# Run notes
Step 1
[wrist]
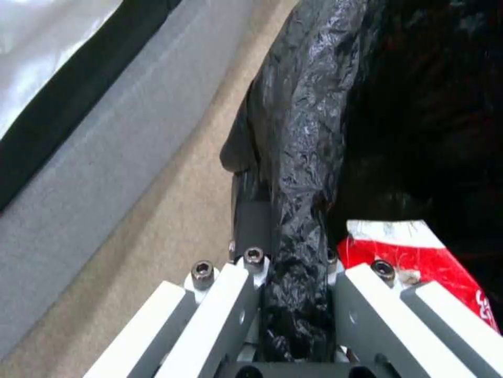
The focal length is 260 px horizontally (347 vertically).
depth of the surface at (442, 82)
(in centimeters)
~17.3 cm
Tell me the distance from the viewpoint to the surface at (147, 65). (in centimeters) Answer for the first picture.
~39.1 cm
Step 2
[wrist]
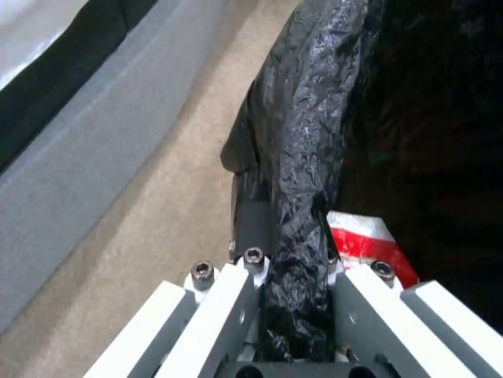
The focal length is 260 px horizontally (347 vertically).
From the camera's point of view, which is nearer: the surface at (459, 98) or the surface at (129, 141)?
the surface at (459, 98)
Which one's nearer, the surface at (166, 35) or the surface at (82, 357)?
the surface at (82, 357)
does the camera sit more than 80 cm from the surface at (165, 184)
no
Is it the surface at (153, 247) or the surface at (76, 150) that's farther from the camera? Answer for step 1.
the surface at (153, 247)
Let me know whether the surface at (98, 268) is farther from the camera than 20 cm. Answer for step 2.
yes
